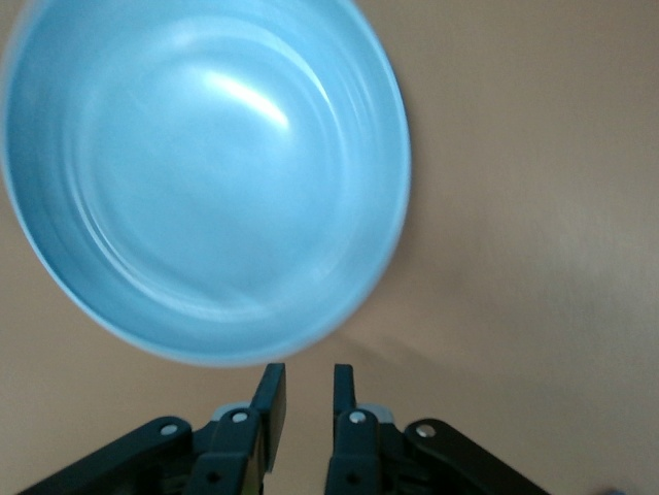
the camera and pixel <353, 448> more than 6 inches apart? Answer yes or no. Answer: No.
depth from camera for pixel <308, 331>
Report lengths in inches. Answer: About 8.1 inches.
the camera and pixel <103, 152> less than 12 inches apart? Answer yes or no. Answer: Yes.
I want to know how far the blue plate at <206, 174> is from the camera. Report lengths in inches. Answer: About 8.2 inches.
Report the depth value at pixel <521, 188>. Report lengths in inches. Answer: About 7.8 inches.
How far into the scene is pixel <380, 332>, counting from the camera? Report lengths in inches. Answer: About 8.8 inches.
